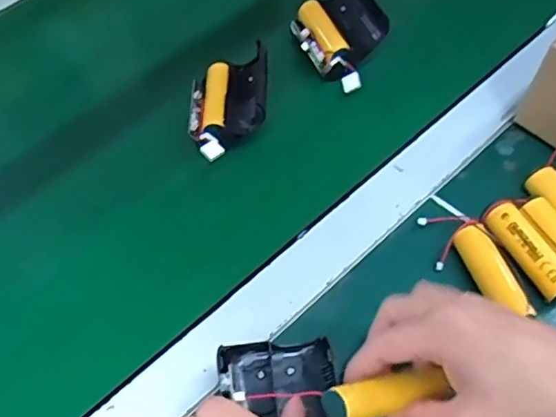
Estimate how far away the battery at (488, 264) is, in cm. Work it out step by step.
Opposite edges: (467, 224), (521, 316)
Physical size ≈ 7.0 cm
Size in the image = √((521 - 467)² + (316 - 224)²) = 107 px
Focal length ≈ 550 px
Depth = focal length · physical size / size in the image = 550 · 7.0 / 107 = 36.0 cm
